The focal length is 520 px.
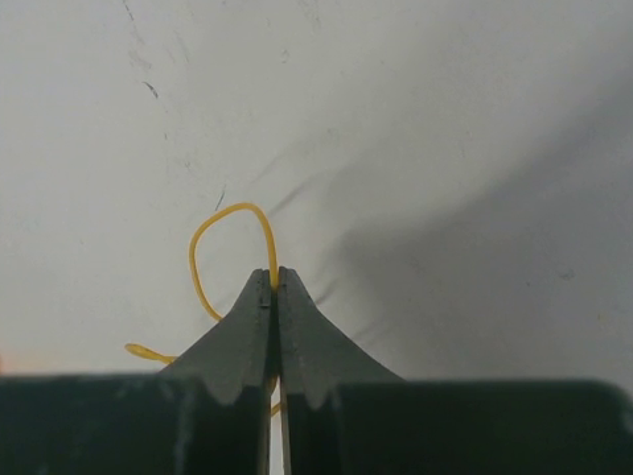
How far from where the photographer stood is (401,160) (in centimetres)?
15.9

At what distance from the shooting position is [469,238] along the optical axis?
149 mm

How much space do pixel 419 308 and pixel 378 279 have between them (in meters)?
0.016

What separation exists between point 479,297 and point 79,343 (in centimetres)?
26.4

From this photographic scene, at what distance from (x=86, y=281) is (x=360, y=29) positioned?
228 millimetres

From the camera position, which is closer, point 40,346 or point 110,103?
point 110,103

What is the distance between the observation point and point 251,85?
0.637ft

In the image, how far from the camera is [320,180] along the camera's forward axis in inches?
7.07

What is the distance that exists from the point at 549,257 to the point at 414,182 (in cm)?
4.3

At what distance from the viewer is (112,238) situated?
27.6 cm

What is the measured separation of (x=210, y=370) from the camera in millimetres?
78

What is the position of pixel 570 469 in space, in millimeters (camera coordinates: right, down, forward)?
(15, 14, 32)

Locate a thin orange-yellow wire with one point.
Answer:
[239,207]

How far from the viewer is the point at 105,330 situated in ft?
0.971

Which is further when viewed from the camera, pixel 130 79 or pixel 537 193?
pixel 130 79

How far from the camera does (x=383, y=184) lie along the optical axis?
16.4 cm

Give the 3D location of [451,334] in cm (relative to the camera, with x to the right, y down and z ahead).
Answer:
(4.0, 2.9, 15.7)

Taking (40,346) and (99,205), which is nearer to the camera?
(99,205)
